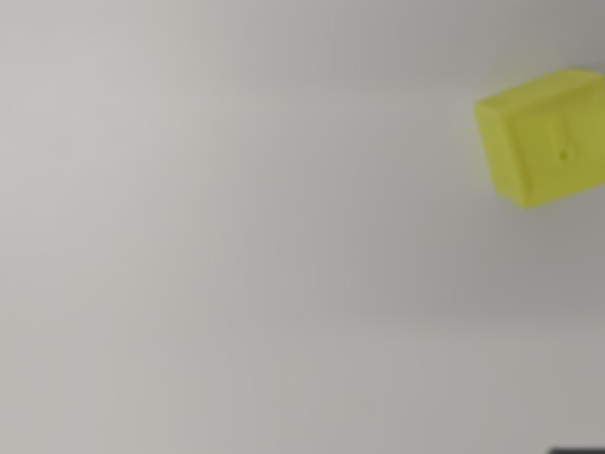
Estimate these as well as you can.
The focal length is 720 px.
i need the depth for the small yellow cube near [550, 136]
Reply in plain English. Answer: The z-distance from the camera to the small yellow cube near [550, 136] is 38.2 centimeters.
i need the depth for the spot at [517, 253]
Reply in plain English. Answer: The z-distance from the camera to the spot at [517, 253] is 44.5 centimeters.
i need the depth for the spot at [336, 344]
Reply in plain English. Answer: The z-distance from the camera to the spot at [336, 344] is 45.6 centimeters.
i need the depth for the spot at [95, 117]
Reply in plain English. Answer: The z-distance from the camera to the spot at [95, 117] is 41.8 centimeters.
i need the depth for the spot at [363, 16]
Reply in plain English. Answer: The z-distance from the camera to the spot at [363, 16] is 40.9 centimeters.
